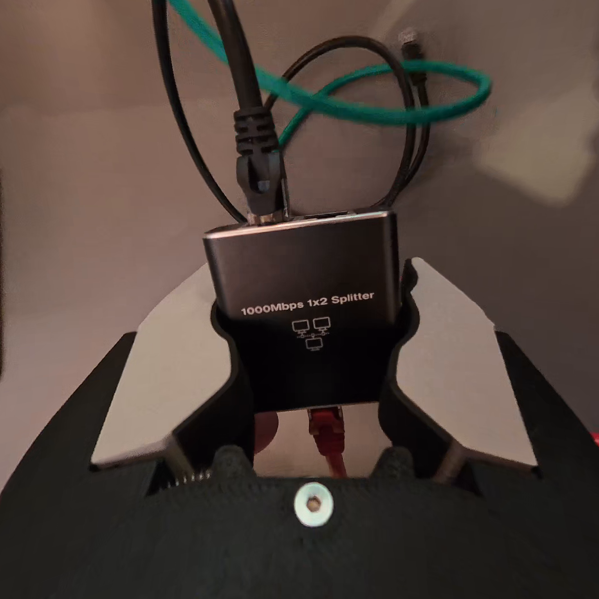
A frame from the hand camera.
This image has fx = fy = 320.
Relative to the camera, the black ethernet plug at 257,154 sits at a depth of 8.1 cm.
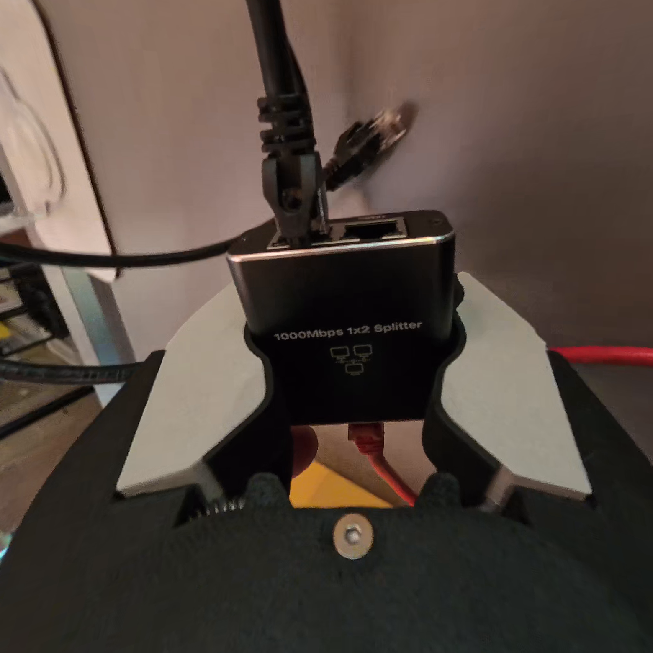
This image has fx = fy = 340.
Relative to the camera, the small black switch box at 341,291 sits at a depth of 8.3 cm.
